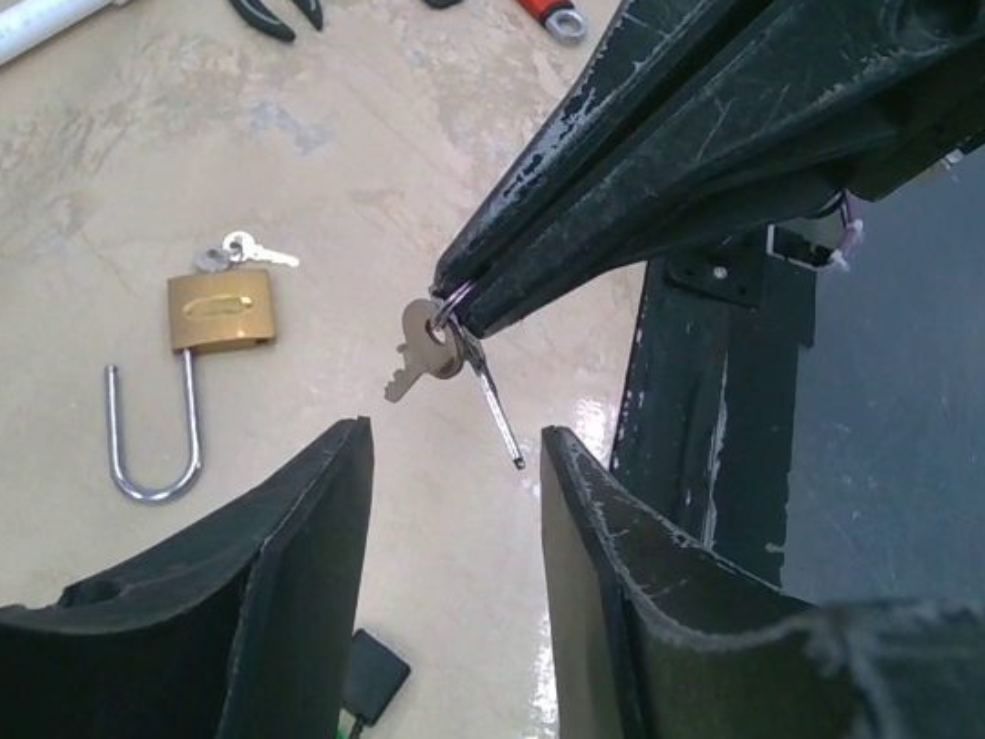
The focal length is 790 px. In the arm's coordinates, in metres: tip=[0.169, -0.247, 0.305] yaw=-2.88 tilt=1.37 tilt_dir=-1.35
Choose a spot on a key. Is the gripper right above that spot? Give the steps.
Key: pixel (433, 354)
Going straight down, the gripper lands at: (365, 639)
Error right in the image: about -0.006 m (measured parallel to the ground, though from here the point appears right of the landing spot)
Error up in the image: about 0.008 m
Image right, in the arm's axes = (cos(yaw), sin(yaw)) = (cos(-2.88), sin(-2.88)) = (-0.966, -0.259)
Image up, in the arm's axes = (-sin(yaw), cos(yaw)) = (0.259, -0.966)
Move = error right * image right + error up * image up = -0.006 * (-0.966, -0.259) + 0.008 * (0.259, -0.966) = (0.008, -0.006) m
Goal = tip + move = (0.169, -0.247) + (0.008, -0.006) = (0.177, -0.253) m
Distance to move = sqrt(0.008^2 + (-0.006)^2) = 0.010 m
Lined up (within 0.02 m)? 0.010 < 0.02, so yes
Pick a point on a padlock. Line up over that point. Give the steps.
Padlock: pixel (217, 303)
Going straight down, the gripper lands at: (365, 639)
Error right in the image: about -0.098 m
Error up in the image: about 0.173 m
Image right, in the arm's axes = (cos(yaw), sin(yaw)) = (cos(-2.88), sin(-2.88)) = (-0.966, -0.259)
Image up, in the arm's axes = (-sin(yaw), cos(yaw)) = (0.259, -0.966)
Move = error right * image right + error up * image up = -0.098 * (-0.966, -0.259) + 0.173 * (0.259, -0.966) = (0.139, -0.142) m
Goal = tip + move = (0.169, -0.247) + (0.139, -0.142) = (0.308, -0.389) m
Distance to move = sqrt(0.139^2 + (-0.142)^2) = 0.199 m
Lined up to begin with (within 0.02 m)? 0.199 >= 0.02, so no
